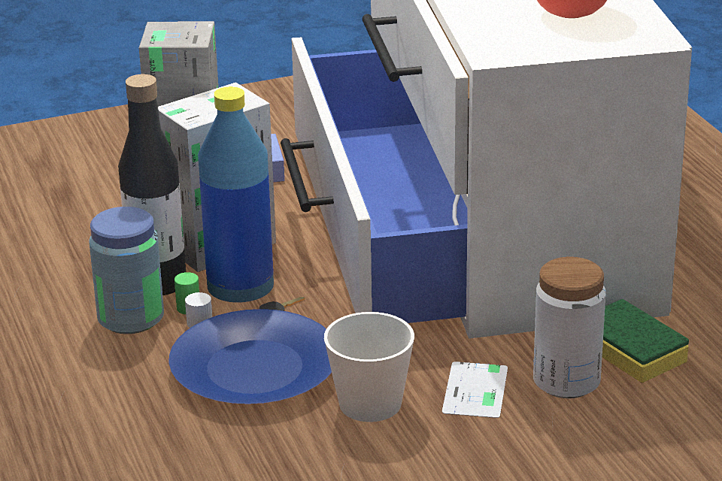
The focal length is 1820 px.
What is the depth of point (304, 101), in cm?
203.9
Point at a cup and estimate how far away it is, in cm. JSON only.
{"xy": [369, 378], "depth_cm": 164.5}
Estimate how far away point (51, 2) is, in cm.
495.9
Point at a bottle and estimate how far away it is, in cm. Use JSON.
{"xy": [235, 204], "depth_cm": 180.6}
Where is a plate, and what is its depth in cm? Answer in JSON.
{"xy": [251, 356], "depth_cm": 177.0}
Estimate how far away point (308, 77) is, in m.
2.007
